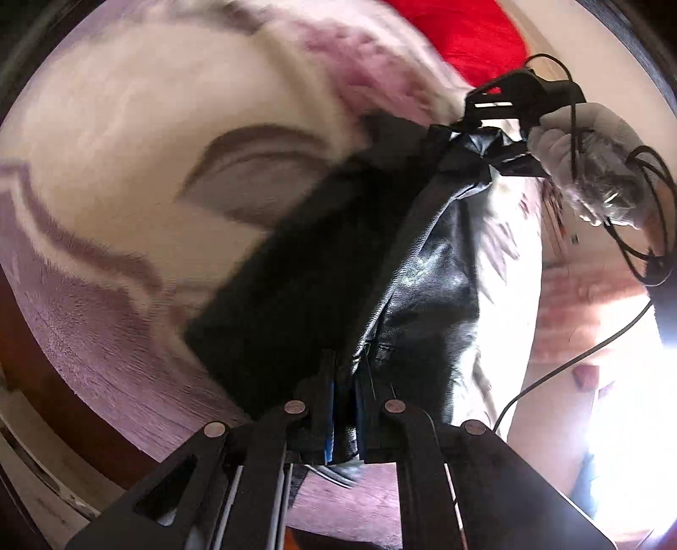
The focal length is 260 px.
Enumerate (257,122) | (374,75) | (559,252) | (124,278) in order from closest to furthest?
(124,278), (257,122), (374,75), (559,252)

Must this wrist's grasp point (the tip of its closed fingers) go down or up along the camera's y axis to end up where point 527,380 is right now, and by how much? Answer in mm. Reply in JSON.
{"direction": "down", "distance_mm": 477}

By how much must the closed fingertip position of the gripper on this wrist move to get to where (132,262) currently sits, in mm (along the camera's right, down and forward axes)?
(-145, -51, 14)

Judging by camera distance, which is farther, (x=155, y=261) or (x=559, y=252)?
(x=559, y=252)

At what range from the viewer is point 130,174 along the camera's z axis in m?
0.140

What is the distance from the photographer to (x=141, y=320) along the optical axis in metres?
0.146

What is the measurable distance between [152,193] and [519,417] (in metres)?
1.500

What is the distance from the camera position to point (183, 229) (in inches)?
6.34

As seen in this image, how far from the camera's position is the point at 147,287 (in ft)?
0.490

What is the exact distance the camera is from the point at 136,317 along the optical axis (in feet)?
0.475

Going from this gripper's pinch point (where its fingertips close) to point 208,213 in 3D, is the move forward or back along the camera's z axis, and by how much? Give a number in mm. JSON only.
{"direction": "forward", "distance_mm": 40}

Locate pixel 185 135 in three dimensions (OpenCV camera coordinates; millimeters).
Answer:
(-127, -126, 166)

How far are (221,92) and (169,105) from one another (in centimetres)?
5.7

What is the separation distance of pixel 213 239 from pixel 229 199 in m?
0.034

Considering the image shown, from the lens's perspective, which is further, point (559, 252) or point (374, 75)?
point (559, 252)

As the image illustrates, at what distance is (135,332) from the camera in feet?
0.469

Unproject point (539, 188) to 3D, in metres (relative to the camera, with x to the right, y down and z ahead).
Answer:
(1.036, -0.493, 0.958)

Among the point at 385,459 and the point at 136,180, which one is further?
the point at 136,180

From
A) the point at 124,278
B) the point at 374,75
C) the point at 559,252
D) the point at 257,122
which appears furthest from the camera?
the point at 559,252

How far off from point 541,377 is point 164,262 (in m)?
1.535

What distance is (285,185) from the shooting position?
0.204m

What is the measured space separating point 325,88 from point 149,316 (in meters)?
0.313

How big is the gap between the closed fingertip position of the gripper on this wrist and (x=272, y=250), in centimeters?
9.1

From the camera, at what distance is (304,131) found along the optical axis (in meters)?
0.230

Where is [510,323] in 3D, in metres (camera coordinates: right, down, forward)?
(0.368, 0.079, 0.454)

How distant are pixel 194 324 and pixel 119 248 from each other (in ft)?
0.271

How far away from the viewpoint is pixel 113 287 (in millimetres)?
140
